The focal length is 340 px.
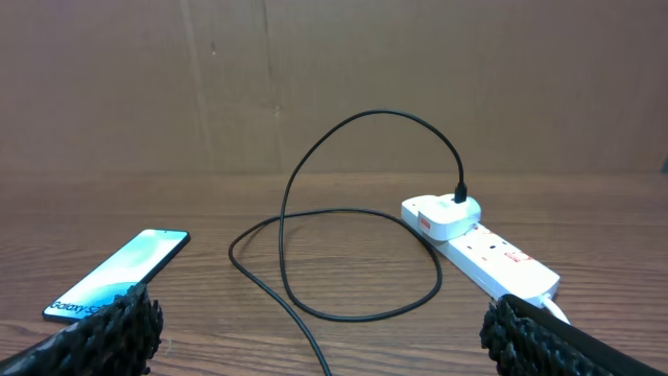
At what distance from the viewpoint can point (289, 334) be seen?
309 mm

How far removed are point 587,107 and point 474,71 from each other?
0.623 feet

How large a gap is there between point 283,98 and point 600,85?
1.665ft

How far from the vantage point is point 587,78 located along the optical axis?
20.43 inches

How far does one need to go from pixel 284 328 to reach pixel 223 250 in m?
0.159

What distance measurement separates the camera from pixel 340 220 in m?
0.479

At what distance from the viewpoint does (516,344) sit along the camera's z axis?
0.085 meters

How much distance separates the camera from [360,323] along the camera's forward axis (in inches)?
12.45

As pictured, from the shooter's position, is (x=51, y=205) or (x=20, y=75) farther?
(x=20, y=75)

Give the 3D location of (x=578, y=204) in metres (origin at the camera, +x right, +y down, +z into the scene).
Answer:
(0.357, 0.025, 0.483)

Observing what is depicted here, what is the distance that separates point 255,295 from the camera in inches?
14.07

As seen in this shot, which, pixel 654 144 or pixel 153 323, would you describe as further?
pixel 654 144

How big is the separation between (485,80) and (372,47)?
0.190 metres

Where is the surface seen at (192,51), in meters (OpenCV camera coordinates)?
(-0.238, -0.232, 0.579)

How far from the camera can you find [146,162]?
0.685 m

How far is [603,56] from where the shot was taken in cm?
50.3
